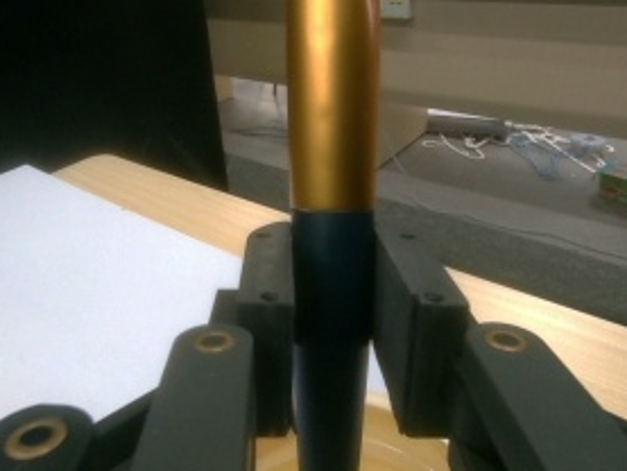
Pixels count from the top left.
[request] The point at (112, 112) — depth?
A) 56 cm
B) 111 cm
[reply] B)
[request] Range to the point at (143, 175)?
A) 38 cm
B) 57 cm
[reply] B)
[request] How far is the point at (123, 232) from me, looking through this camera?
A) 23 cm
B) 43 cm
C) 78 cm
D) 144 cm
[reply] B)
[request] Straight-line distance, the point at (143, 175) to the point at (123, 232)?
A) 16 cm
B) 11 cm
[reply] A)
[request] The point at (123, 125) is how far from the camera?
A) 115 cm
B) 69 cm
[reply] A)
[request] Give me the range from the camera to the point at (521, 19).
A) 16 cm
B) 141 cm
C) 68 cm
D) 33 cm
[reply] B)
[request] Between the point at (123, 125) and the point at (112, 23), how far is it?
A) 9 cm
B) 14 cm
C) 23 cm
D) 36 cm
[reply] C)
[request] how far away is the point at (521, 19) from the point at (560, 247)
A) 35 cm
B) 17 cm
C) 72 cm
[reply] C)
